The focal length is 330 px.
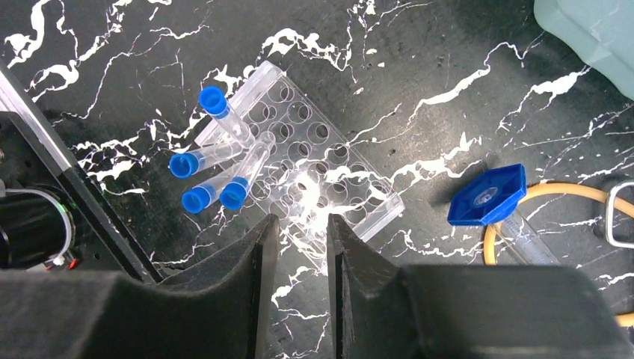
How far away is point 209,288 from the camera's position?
6.3cm

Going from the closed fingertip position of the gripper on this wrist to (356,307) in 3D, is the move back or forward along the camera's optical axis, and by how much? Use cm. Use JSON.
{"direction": "back", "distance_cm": 9.0}

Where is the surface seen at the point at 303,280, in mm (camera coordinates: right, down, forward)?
(-11, 82, 271)

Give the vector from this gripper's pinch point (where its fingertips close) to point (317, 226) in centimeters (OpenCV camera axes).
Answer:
(0.8, 1.7, 11.1)

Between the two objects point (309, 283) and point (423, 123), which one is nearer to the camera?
point (423, 123)

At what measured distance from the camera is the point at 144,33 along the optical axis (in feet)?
0.824

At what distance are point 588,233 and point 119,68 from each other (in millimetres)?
380

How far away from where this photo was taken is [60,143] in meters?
0.279

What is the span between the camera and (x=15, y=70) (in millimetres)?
273

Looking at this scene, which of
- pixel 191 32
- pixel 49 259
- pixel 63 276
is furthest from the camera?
pixel 49 259

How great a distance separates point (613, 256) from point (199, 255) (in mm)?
322

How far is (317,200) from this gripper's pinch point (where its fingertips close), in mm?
107

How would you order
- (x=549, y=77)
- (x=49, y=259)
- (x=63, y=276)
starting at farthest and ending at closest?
(x=49, y=259), (x=549, y=77), (x=63, y=276)

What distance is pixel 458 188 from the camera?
0.240 m

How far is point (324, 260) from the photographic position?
10.43 inches

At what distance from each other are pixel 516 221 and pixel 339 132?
146 mm

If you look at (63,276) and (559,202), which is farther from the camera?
(559,202)

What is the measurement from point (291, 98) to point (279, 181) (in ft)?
0.211

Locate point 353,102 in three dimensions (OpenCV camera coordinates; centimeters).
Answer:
(2.6, -5.9, 23.9)

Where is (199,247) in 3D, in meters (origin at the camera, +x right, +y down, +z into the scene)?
(-0.102, 0.056, 0.280)

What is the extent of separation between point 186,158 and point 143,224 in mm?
147

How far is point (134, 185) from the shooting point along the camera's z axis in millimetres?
277

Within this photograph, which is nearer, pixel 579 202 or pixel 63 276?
pixel 63 276

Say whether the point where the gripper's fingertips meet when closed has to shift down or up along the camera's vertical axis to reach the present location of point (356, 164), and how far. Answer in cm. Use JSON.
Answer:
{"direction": "up", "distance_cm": 3.2}

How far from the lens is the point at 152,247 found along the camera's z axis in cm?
28.6

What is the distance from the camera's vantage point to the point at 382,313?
0.047 meters

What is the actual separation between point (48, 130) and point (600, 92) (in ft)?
1.405
